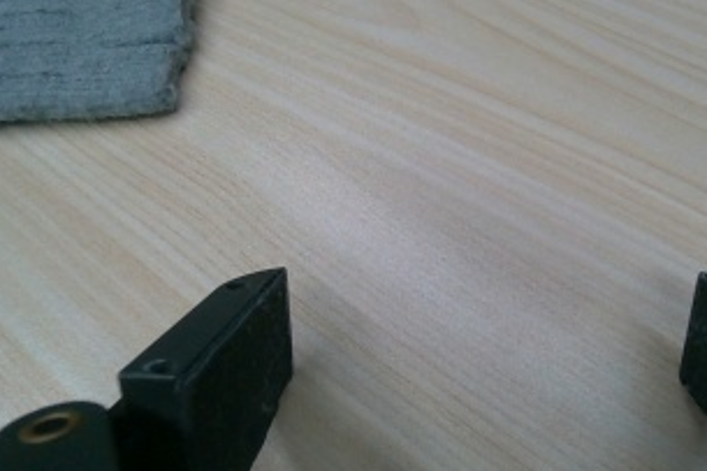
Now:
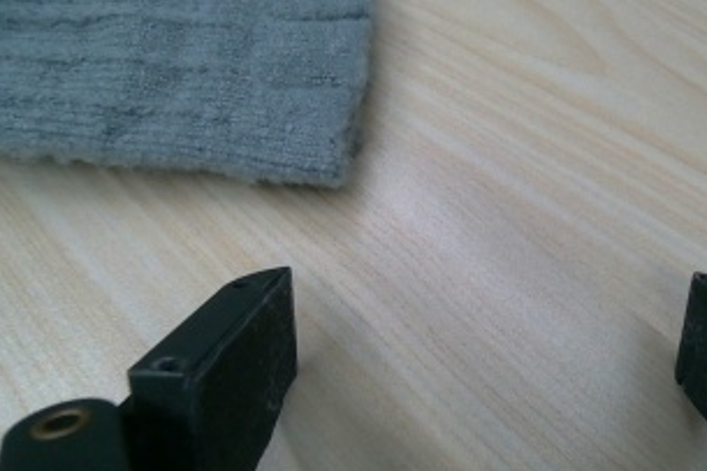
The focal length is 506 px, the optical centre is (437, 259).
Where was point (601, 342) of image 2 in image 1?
[395, 247]
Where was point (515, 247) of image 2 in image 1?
[321, 175]
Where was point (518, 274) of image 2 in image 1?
[322, 198]
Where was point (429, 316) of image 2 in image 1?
[238, 240]
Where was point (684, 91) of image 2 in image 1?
[487, 35]
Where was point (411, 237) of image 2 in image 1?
[225, 176]
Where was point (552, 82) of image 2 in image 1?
[367, 37]
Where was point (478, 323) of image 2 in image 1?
[282, 242]
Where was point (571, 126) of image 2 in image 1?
[381, 72]
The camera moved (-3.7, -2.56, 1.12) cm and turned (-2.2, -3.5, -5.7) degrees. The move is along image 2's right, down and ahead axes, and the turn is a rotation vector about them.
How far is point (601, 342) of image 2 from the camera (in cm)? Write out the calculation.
Same point in image 1: (395, 247)
Lens distortion: small
Corrected for the turn = (395, 247) rotated by (2.2, 3.5, 5.7) degrees = (428, 225)
Disparity in x = 428 − 601 = -173 px
Pixels from centre = 428 − 437 = -9 px
Depth = (focal length × move right − pixels from centre × move ahead) ÷ disparity = (506 × (-3.7) − (-9) × 1.12) ÷ (-173) = (-1872.2 − (-10.08)) ÷ (-173) = -1862.12 ÷ (-173) = 10.8 cm
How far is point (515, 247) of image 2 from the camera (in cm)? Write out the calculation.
Same point in image 1: (321, 175)
Lens distortion: small
Corrected for the turn = (321, 175) rotated by (2.2, 3.5, 5.7) degrees = (362, 146)
Disparity in x = 362 − 515 = -153 px
Pixels from centre = 362 − 437 = -75 px
Depth = (focal length × move right − pixels from centre × move ahead) ÷ disparity = (506 × (-3.7) − (-75) × 1.12) ÷ (-153) = (-1872.2 − (-84)) ÷ (-153) = -1788.2 ÷ (-153) = 11.7 cm
